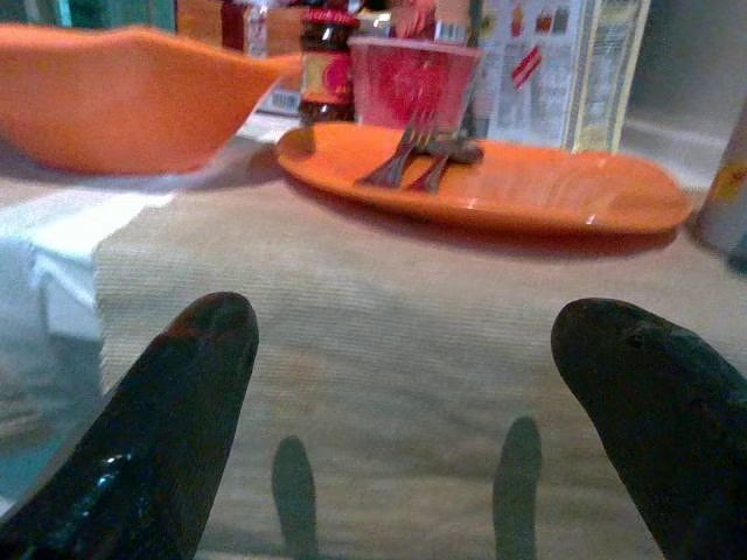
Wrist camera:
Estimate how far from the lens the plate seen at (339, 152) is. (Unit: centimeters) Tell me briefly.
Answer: The estimated depth of the plate seen at (339, 152) from the camera is 28.7 centimeters.
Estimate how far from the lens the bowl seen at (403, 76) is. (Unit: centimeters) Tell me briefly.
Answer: The estimated depth of the bowl seen at (403, 76) from the camera is 39.6 centimeters.
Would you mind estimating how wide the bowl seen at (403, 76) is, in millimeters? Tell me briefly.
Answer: The true width of the bowl seen at (403, 76) is 59 millimeters.
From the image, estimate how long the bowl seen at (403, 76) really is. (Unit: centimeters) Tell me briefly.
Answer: The actual length of the bowl seen at (403, 76) is close to 10.6 centimeters.
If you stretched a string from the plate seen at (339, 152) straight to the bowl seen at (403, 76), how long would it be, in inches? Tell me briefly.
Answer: From the plate seen at (339, 152) to the bowl seen at (403, 76) it is 5.9 inches.
